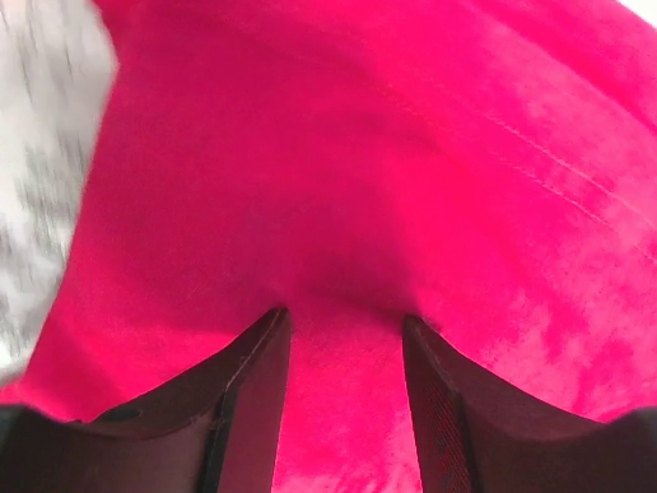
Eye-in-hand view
Camera-to-pixel (368, 301) range? Tell me briefly. -> That's 14.4 cm.
Let me know the depth of pixel (329, 317). Tell me briefly. -> Close to 14.7 cm.
How far does pixel (106, 251) sit from pixel (466, 300)? Tell me briefly. -> Around 10.1 cm, point to point.
Please compute the straight-line distance between pixel (329, 317) and pixel (368, 301). Tell me briefly. -> ~1.3 cm
Is pixel (343, 293) nearer than 7.8 cm to the camera or not? Yes or no? -> no
What's the range from the camera to pixel (466, 300)? Tell me briefly. -> Somewhere near 14.1 cm.
